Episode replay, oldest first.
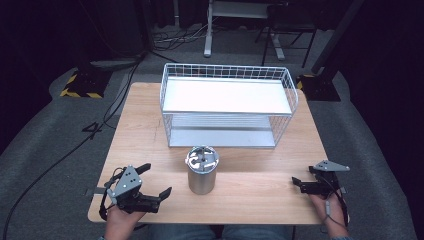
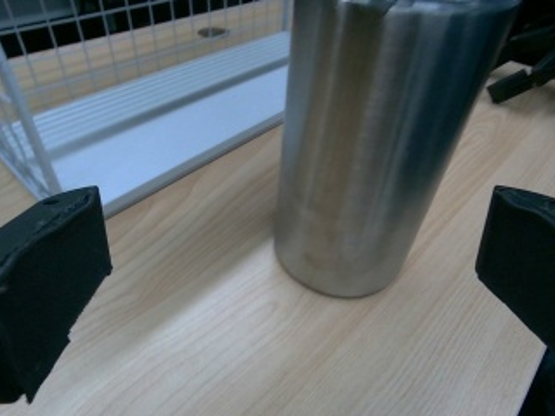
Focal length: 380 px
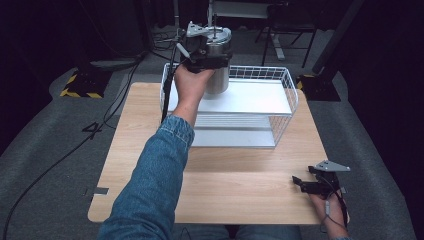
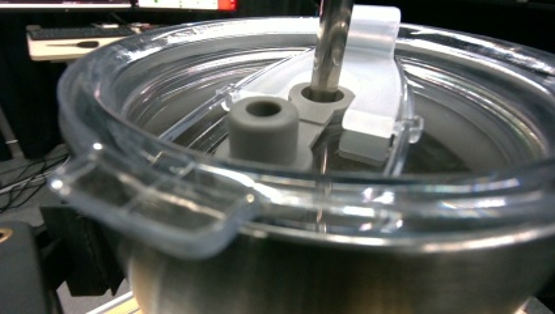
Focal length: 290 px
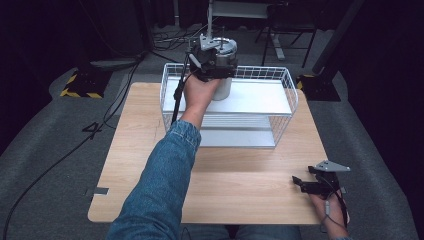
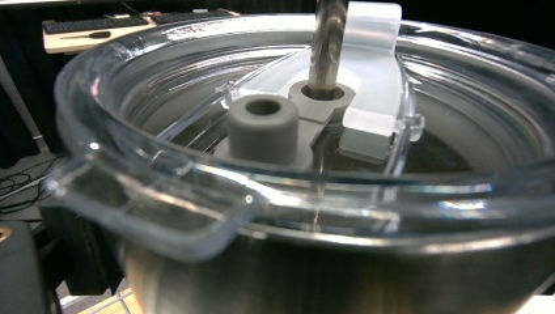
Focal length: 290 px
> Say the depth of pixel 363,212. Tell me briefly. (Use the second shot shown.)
Approximately 187mm.
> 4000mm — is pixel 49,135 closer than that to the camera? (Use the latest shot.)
Yes
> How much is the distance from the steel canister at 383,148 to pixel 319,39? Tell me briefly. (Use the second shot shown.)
Somewhere around 52mm.
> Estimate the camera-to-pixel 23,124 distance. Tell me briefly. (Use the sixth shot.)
I'd say 1585mm.
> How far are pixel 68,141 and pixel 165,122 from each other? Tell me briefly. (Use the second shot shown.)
83mm or so.
